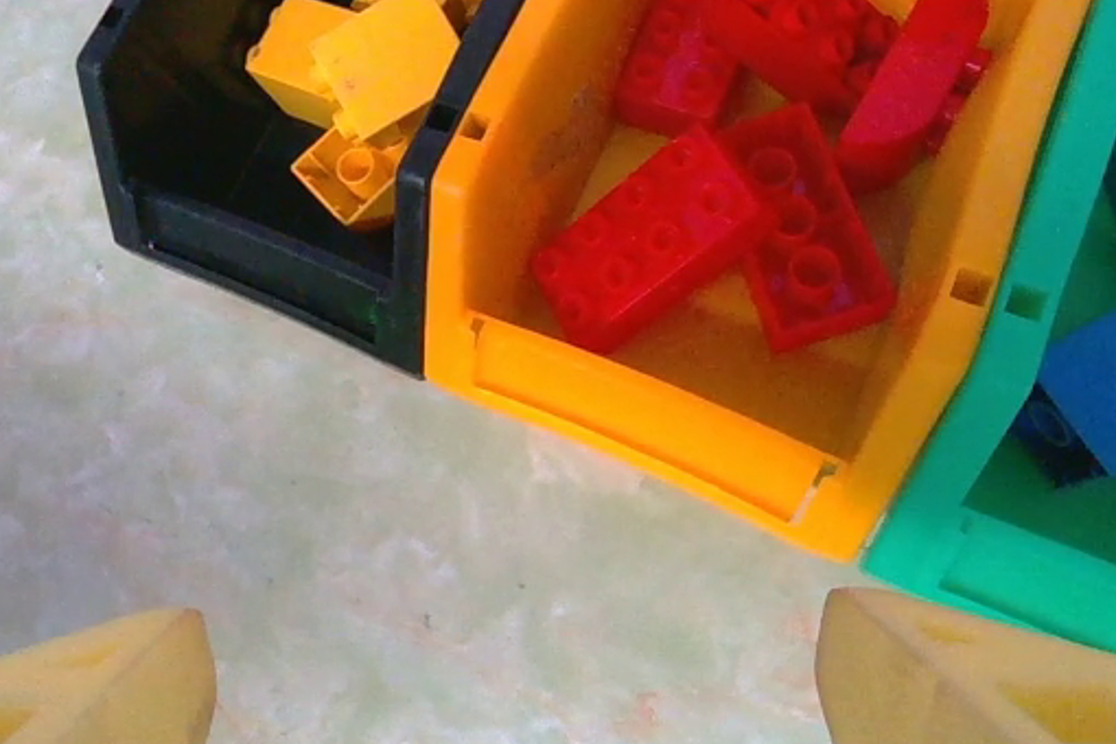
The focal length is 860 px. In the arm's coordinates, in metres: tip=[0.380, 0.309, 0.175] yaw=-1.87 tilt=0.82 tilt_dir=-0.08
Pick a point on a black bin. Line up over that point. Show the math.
Black bin: pixel (206, 239)
Where the gripper would land: (646, 630)
Gap right in the image ≈ -0.121 m
Gap up in the image ≈ 0.115 m
Image right, in the arm's axes = (cos(yaw), sin(yaw)) = (cos(-1.87), sin(-1.87)) = (-0.295, -0.956)
Image up, in the arm's axes = (-sin(yaw), cos(yaw)) = (0.956, -0.295)
Move = gap right × image right + gap up × image up = -0.121 × (-0.295, -0.956) + 0.115 × (0.956, -0.295) = (0.146, 0.082) m
Goal = tip + move = (0.380, 0.309) + (0.146, 0.082) = (0.526, 0.391) m
Length of the move = √(0.146² + 0.082²) = 0.167 m
Lined up before the move (within 0.02 m)? 0.167 ≥ 0.02, so no
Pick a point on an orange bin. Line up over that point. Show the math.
Orange bin: pixel (668, 416)
Where the gripper would land: (646, 630)
Gap right in the image ≈ 0.013 m
Gap up in the image ≈ 0.049 m
Image right, in the arm's axes = (cos(yaw), sin(yaw)) = (cos(-1.87), sin(-1.87)) = (-0.295, -0.956)
Image up, in the arm's axes = (-sin(yaw), cos(yaw)) = (0.956, -0.295)
Move = gap right × image right + gap up × image up = 0.013 × (-0.295, -0.956) + 0.049 × (0.956, -0.295) = (0.043, -0.027) m
Goal = tip + move = (0.380, 0.309) + (0.043, -0.027) = (0.423, 0.282) m
Length of the move = √(0.043² + (-0.027)²) = 0.051 m
Lined up before the move (within 0.02 m)? 0.051 ≥ 0.02, so no
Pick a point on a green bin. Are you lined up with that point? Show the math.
Green bin: pixel (1014, 567)
Where the gripper would land: (646, 630)
Gap right in the image ≈ 0.084 m
Gap up in the image ≈ 0.011 m
Image right, in the arm's axes = (cos(yaw), sin(yaw)) = (cos(-1.87), sin(-1.87)) = (-0.295, -0.956)
Image up, in the arm's axes = (-sin(yaw), cos(yaw)) = (0.956, -0.295)
Move = gap right × image right + gap up × image up = 0.084 × (-0.295, -0.956) + 0.011 × (0.956, -0.295) = (-0.014, -0.084) m
Goal = tip + move = (0.380, 0.309) + (-0.014, -0.084) = (0.366, 0.225) m
Length of the move = √((-0.014)² + (-0.084)²) = 0.085 m
Lined up (within 0.02 m)? 0.085 ≥ 0.02, so no
